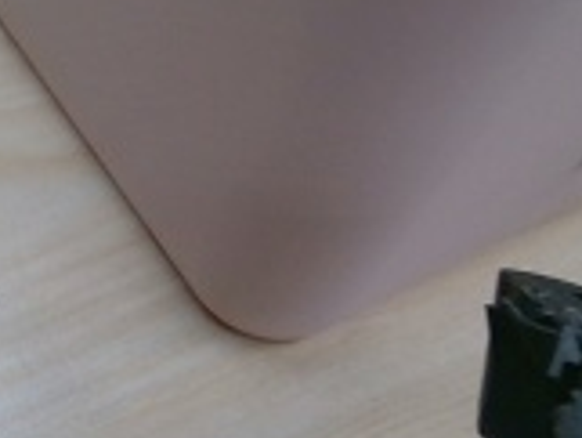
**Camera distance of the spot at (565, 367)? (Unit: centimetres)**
Approx. 8.8 centimetres

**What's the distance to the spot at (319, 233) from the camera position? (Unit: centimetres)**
Approx. 14.1 centimetres

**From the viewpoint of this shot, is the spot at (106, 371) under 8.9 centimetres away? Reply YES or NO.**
NO

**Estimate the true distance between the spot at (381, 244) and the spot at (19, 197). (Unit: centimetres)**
Approx. 8.3 centimetres

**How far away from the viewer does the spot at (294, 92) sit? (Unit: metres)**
Approx. 0.124 metres

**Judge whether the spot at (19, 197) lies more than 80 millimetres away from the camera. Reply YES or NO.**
YES

